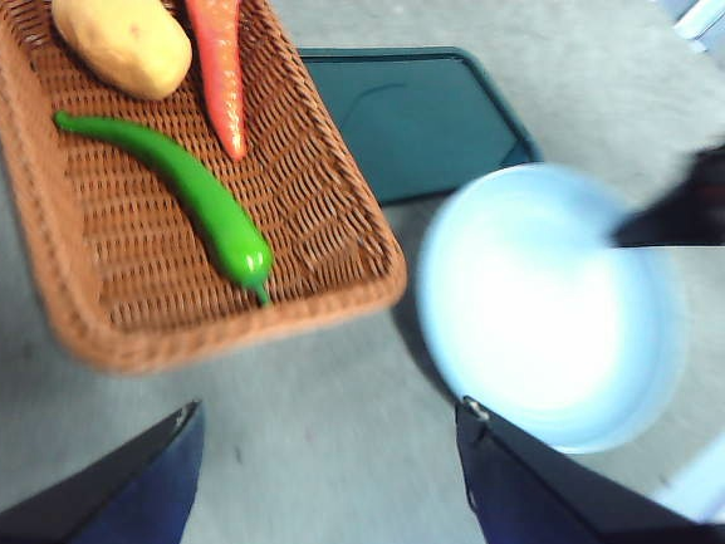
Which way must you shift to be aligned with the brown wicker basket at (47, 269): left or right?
Left
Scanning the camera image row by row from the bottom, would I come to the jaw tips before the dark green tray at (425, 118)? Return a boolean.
True
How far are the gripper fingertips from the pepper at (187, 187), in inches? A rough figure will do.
9 in
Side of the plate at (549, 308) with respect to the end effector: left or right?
Right
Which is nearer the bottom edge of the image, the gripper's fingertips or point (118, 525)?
Point (118, 525)
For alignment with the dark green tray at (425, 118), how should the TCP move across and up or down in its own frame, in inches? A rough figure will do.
Right by 3 in; up by 2 in
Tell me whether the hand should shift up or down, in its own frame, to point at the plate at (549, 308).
Down
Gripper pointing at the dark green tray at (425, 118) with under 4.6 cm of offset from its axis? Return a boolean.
False
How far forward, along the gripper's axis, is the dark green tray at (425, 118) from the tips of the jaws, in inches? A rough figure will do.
16 in
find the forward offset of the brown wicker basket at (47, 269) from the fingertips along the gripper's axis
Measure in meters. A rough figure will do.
0.13 m
